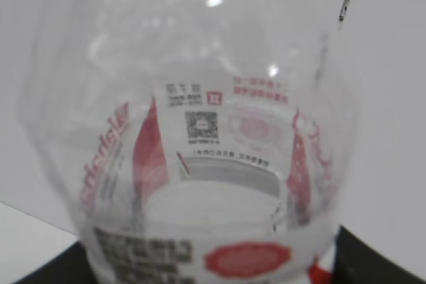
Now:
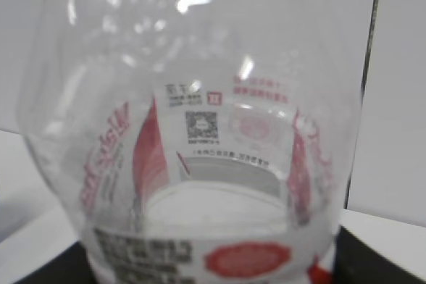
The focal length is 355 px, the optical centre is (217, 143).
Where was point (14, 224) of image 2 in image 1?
out of view
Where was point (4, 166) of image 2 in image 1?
out of view
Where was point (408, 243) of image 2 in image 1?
out of view
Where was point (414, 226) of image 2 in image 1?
out of view
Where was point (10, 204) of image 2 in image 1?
out of view
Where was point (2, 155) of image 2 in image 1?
out of view
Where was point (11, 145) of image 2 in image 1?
out of view
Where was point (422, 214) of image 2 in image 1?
out of view
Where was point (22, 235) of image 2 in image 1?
out of view
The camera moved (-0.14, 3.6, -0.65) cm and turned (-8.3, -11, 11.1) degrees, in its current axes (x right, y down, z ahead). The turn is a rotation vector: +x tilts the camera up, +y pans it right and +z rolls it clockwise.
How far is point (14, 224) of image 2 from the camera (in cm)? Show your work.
Match in image 1: out of view, so can't triangulate
Depth by eye ≈ 38.4 cm
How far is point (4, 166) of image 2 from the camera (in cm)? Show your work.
Match in image 1: out of view, so can't triangulate
Depth by eye ≈ 50.1 cm
